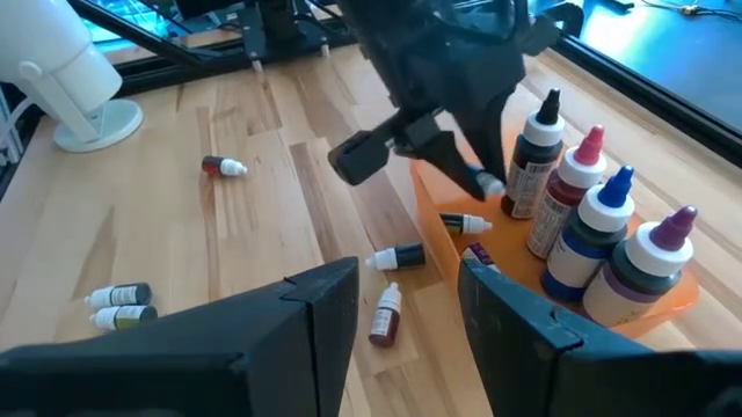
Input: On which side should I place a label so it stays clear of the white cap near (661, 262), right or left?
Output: left
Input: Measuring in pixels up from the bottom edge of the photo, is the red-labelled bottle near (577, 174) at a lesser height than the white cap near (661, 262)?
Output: no
